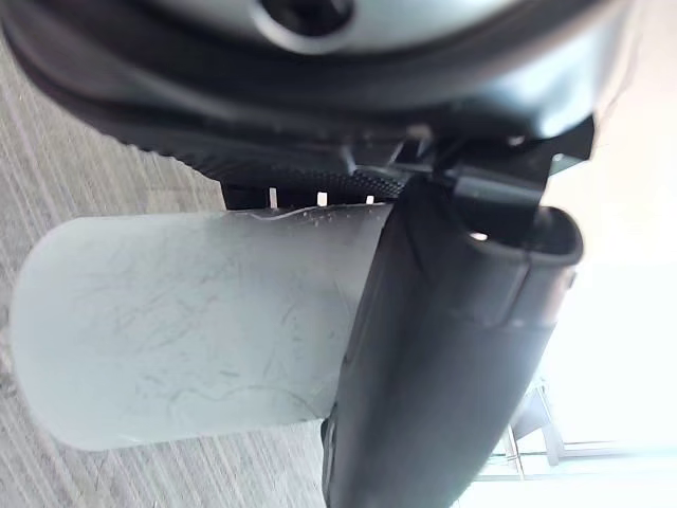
i need the depth for point (341, 312)
A: 2.2 cm
B: 17.9 cm
C: 8.9 cm
D: 4.5 cm
-> C
Say the depth of point (84, 69).
A: 2.9 cm
B: 4.5 cm
-> B
camera-to-point (225, 266) minus camera-to-point (577, 43)?
A: 4.7 cm
B: 10.0 cm
C: 21.3 cm
-> A
What's the depth of point (317, 248) in this frame?
A: 28.2 cm
B: 16.1 cm
C: 9.2 cm
D: 49.3 cm
-> C
how about point (234, 402), is it farther than 5 cm from the camera
A: Yes
B: No
-> A
What distance is point (373, 240) from the camera at?
A: 5.7 cm
B: 3.6 cm
C: 9.1 cm
D: 2.2 cm
-> C
Now find how far point (225, 266) is from point (373, 240).
A: 8.5 cm
B: 6.0 cm
C: 4.2 cm
D: 2.9 cm
-> C
Find the distance between point (577, 43) and point (317, 248).
A: 19.6 cm
B: 33.1 cm
C: 6.8 cm
D: 11.6 cm
-> C
